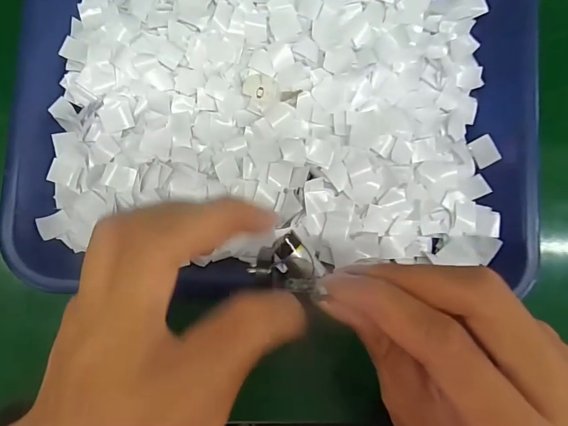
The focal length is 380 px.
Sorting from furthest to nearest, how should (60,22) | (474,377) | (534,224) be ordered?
1. (534,224)
2. (60,22)
3. (474,377)

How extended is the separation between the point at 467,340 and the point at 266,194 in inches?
5.80

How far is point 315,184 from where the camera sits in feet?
0.833

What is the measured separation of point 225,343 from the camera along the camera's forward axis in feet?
0.403

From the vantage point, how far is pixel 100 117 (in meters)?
0.230

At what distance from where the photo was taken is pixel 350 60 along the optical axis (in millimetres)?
266

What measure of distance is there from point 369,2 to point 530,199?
0.173 metres

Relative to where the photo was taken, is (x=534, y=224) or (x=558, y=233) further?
(x=558, y=233)

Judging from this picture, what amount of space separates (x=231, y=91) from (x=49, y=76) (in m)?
0.119

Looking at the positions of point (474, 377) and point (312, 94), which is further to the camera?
point (312, 94)

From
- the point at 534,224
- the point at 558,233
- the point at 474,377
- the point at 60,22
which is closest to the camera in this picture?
the point at 474,377

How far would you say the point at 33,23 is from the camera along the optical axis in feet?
0.715

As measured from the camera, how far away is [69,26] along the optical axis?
23.5cm

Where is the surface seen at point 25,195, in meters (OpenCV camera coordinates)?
(-0.160, -0.011, 0.219)

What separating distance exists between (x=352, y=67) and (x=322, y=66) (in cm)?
2.0

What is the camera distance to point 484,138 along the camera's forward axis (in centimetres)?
28.3

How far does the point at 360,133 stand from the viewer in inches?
10.24

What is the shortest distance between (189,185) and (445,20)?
224mm

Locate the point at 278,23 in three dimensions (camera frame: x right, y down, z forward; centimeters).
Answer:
(-0.4, -13.4, 26.1)

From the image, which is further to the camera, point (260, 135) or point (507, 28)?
point (507, 28)

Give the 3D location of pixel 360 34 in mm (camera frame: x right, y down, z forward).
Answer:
(54, -129, 273)

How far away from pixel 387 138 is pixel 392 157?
1.3 centimetres

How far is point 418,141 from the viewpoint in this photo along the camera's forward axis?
27.5 cm
